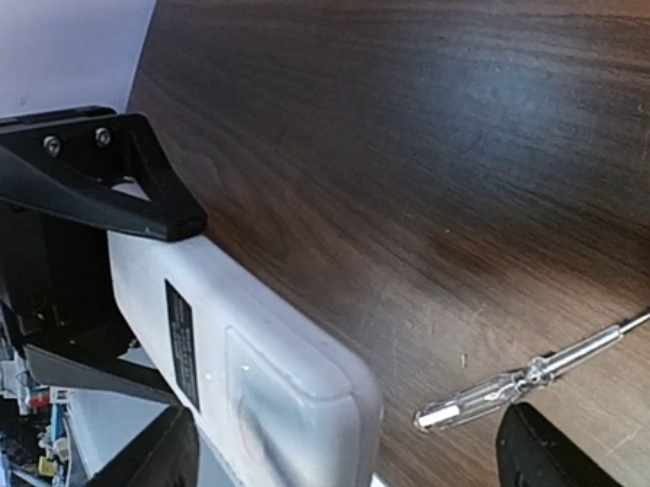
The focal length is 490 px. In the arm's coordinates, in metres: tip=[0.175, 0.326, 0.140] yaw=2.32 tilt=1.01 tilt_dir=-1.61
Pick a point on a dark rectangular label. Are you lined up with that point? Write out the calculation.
Dark rectangular label: at (179, 311)
Where the gripper would land, going straight down: (348, 435)
Error right in the image ≈ -0.043 m
Error up in the image ≈ 0.025 m
Image right, in the arm's axes = (cos(yaw), sin(yaw)) = (cos(2.32), sin(2.32)) = (-0.681, 0.732)
Image up, in the arm's axes = (-sin(yaw), cos(yaw)) = (-0.732, -0.681)
Move = error right × image right + error up × image up = -0.043 × (-0.681, 0.732) + 0.025 × (-0.732, -0.681) = (0.011, -0.049) m
Goal = tip + move = (0.175, 0.326) + (0.011, -0.049) = (0.186, 0.277) m
Distance to move = √(0.011² + (-0.049)²) = 0.050 m
Lined up (within 0.02 m)? 0.050 ≥ 0.02, so no
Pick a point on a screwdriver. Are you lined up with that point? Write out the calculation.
Screwdriver: at (509, 385)
Where the gripper would land, going straight down: (348, 435)
Error right in the image ≈ -0.033 m (measured in the arm's xy plane; from this camera angle, the point appears right of the landing spot)
Error up in the image ≈ -0.017 m (measured in the arm's xy plane; from this camera angle, the point appears above the landing spot)
Image right, in the arm's axes = (cos(yaw), sin(yaw)) = (cos(2.32), sin(2.32)) = (-0.681, 0.732)
Image up, in the arm's axes = (-sin(yaw), cos(yaw)) = (-0.732, -0.681)
Move = error right × image right + error up × image up = -0.033 × (-0.681, 0.732) + (-0.017) × (-0.732, -0.681) = (0.035, -0.013) m
Goal = tip + move = (0.175, 0.326) + (0.035, -0.013) = (0.210, 0.313) m
Distance to move = √(0.035² + (-0.013)²) = 0.037 m
Lined up (within 0.02 m)? 0.037 ≥ 0.02, so no
